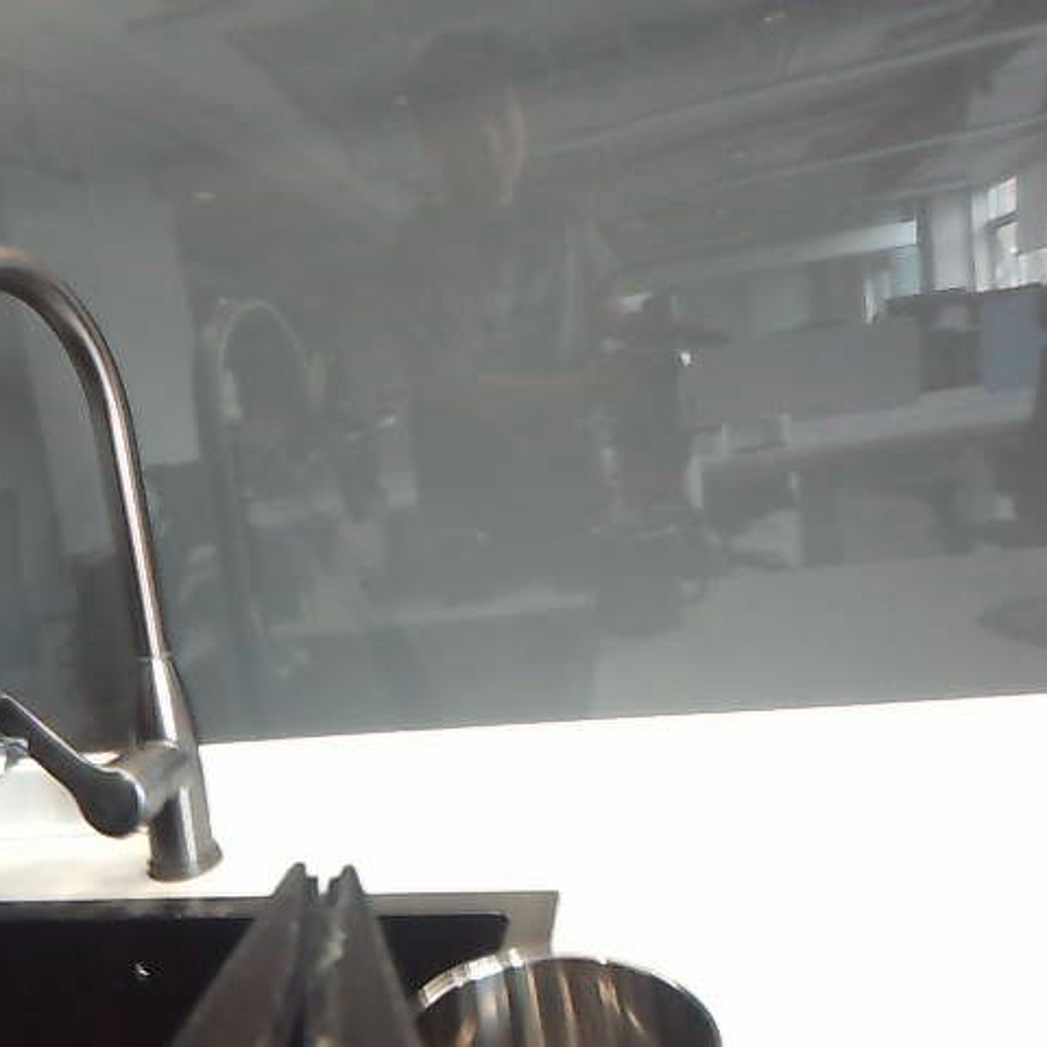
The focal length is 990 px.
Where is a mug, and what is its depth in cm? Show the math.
Position in the image: (566, 1006)
Opposite edges: (417, 997), (694, 997)
Size in pixels = 694 - 417 = 277 px
Real size: about 7.5 cm
Distance = focal length * real size / size in pixels = 990 * 7.5 / 277 = 26.8 cm
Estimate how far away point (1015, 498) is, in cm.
58.3
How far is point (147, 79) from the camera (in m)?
0.66
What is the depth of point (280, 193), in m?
0.65
